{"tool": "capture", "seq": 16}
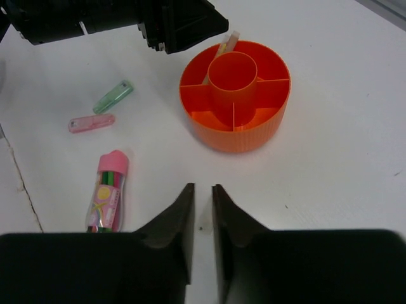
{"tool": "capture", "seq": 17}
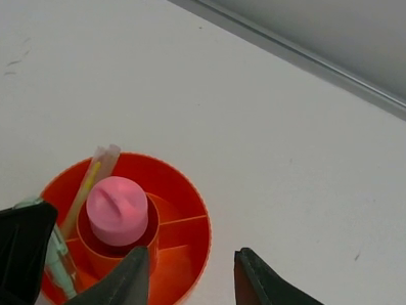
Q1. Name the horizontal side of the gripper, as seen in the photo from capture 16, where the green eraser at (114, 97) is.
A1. left

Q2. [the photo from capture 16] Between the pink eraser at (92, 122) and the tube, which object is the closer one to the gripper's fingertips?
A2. the tube

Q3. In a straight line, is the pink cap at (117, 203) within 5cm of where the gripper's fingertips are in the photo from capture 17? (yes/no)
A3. no

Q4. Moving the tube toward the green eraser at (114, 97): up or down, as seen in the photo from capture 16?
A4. up

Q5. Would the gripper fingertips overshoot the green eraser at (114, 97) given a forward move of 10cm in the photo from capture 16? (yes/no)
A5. no

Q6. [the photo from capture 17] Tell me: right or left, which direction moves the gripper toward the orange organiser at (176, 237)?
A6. left

